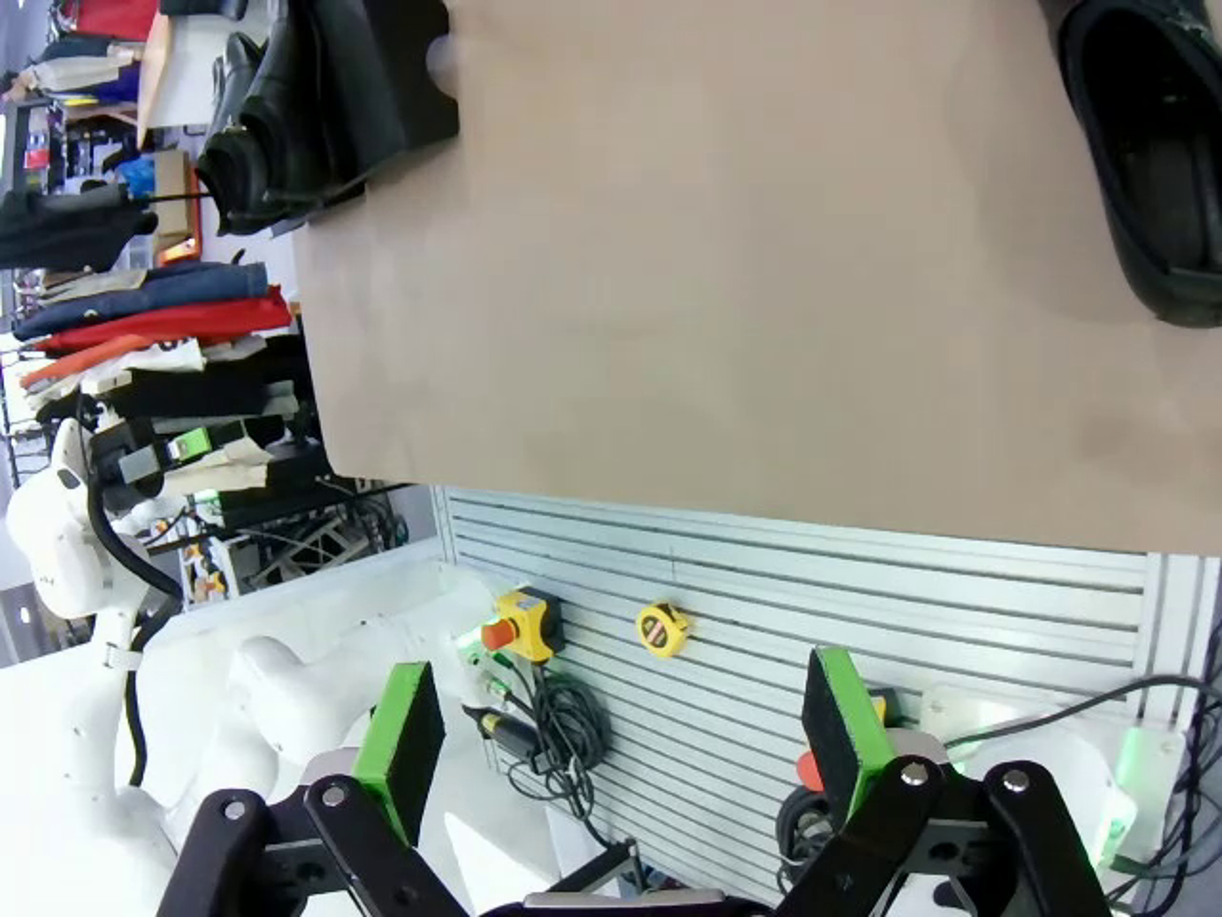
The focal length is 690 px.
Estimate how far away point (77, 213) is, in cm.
136.5
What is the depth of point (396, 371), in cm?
82.0
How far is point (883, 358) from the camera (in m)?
0.38
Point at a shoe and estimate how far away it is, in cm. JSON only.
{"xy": [281, 106], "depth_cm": 59.5}
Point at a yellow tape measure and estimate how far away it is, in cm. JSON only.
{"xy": [659, 621], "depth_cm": 75.5}
